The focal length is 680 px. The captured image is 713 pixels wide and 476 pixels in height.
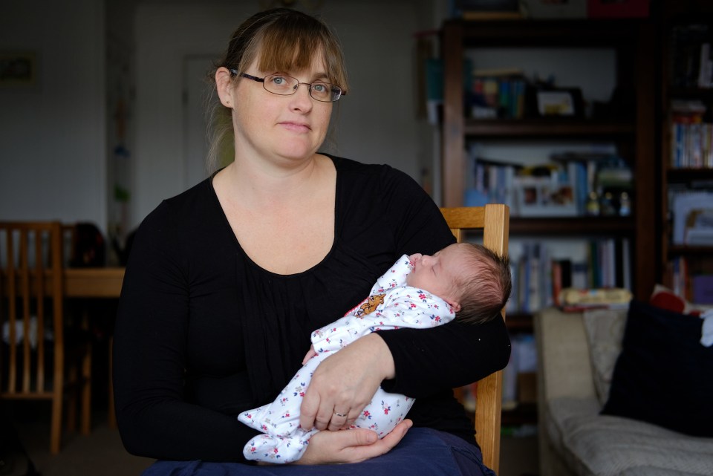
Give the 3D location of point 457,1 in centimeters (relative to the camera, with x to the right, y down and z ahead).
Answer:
(56, -132, 381)

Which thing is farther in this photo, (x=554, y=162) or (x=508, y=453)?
(x=554, y=162)

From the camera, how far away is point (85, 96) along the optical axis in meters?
4.94

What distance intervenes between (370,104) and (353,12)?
773 mm

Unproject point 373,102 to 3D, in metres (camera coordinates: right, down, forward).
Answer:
(0.15, -1.13, 5.71)

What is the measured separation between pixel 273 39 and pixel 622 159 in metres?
3.18

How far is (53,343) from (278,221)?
8.83 ft

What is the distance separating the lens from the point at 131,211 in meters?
5.62

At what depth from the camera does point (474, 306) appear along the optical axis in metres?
1.27

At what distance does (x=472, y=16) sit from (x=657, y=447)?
2591mm

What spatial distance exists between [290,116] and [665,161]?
308 centimetres

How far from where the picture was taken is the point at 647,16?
376 centimetres

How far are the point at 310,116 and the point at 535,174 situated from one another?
116 inches

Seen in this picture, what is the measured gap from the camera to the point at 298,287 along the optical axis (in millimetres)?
1281

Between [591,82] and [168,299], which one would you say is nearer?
[168,299]

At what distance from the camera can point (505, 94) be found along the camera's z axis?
157 inches

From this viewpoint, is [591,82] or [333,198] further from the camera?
[591,82]

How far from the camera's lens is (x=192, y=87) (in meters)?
5.72

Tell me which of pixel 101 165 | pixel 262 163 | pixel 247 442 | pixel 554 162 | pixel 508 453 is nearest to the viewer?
pixel 247 442

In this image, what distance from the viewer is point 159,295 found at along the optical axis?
124cm

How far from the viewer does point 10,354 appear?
3432 millimetres

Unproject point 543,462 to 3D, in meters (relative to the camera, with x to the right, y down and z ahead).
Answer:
(0.73, 0.88, 2.65)

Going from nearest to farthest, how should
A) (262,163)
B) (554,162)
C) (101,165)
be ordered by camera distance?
(262,163), (554,162), (101,165)
